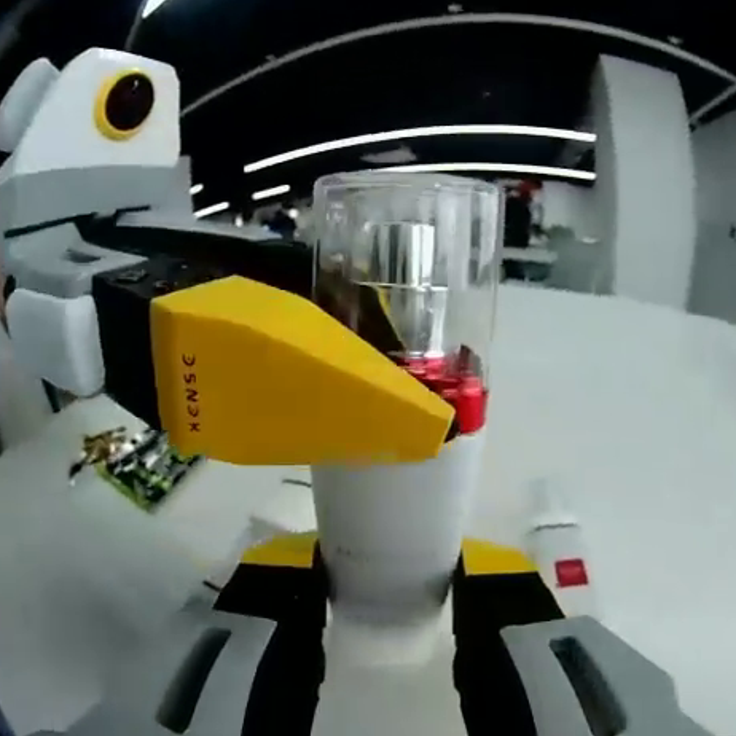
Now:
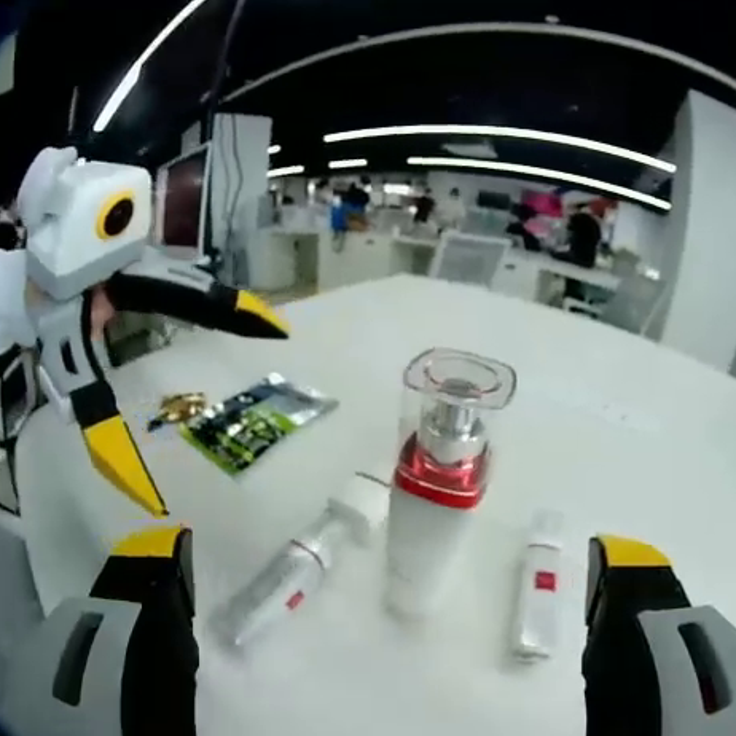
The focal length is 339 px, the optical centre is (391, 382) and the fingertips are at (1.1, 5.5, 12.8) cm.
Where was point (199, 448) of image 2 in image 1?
[116, 485]
